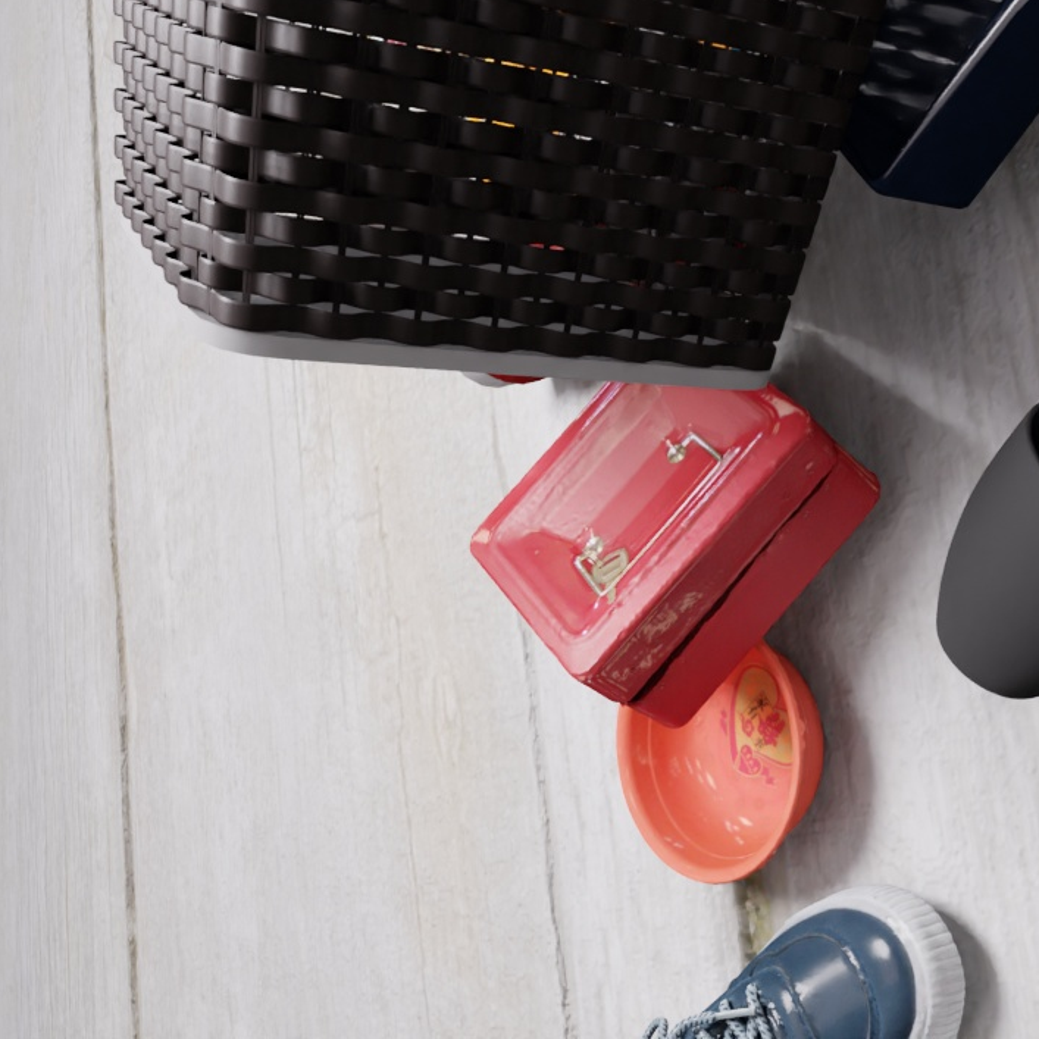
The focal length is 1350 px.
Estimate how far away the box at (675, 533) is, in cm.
62.9
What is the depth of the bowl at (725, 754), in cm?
65.9
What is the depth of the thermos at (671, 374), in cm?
73.3
